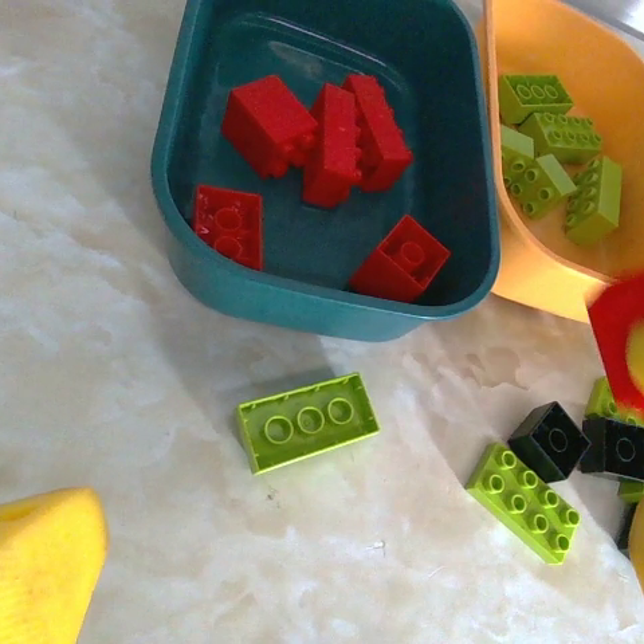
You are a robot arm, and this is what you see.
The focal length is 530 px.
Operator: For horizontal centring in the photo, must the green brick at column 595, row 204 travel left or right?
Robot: left
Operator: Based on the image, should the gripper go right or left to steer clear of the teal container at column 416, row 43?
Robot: left
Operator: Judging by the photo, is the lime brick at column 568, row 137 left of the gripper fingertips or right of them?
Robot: right
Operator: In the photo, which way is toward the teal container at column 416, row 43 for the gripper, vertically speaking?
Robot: up
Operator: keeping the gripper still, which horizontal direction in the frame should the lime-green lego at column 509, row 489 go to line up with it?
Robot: left
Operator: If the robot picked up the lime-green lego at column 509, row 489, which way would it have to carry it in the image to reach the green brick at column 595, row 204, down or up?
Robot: up
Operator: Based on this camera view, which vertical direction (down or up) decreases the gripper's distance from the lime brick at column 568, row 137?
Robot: up
